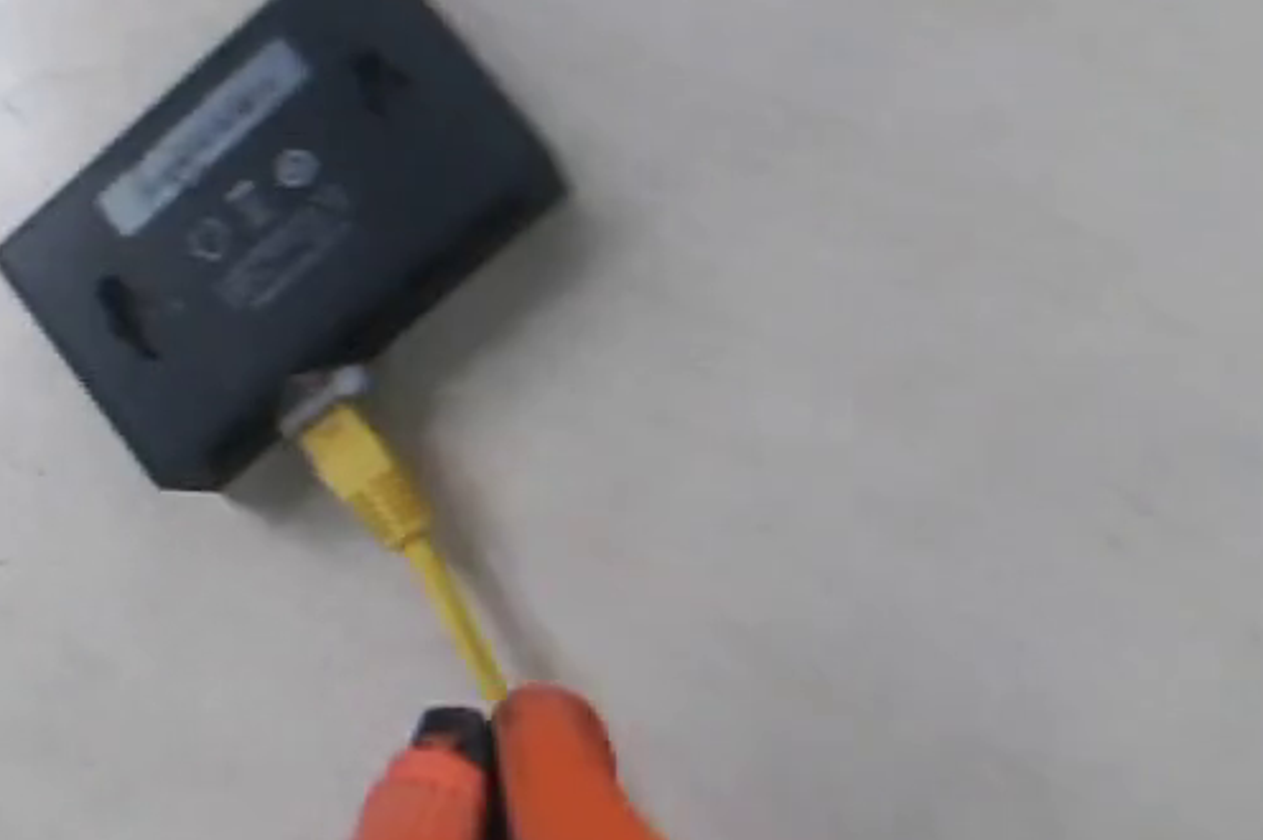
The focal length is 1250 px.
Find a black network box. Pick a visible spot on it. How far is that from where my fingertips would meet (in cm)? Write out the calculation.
Where the fingertips would meet: at (500, 817), depth ≈ 12.0 cm
Black network box: at (278, 204), depth ≈ 20.3 cm
Forward = object depth − fingertip depth = 20.3 − 12.0 = 8.3 cm
Right of the fingertips ≈ -3.5 cm
Down from the fingertips ≈ -7.6 cm
Total distance = √(forward² + right² + down²) = √(8.3² + (-3.5)² + (-7.6)²) = 11.8 cm
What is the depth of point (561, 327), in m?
0.217
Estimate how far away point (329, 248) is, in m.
0.201
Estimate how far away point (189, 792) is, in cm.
23.0
